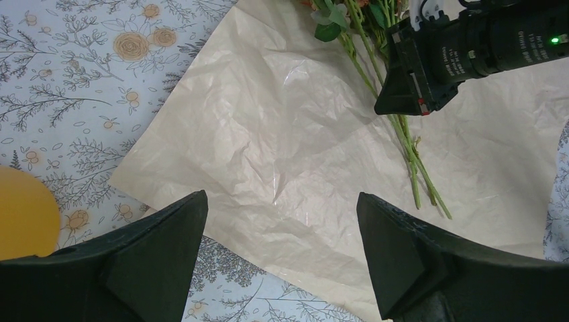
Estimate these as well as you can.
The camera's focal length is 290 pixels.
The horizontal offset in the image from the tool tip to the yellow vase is 21.9 centimetres to the left.
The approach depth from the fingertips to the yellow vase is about 4.8 centimetres.
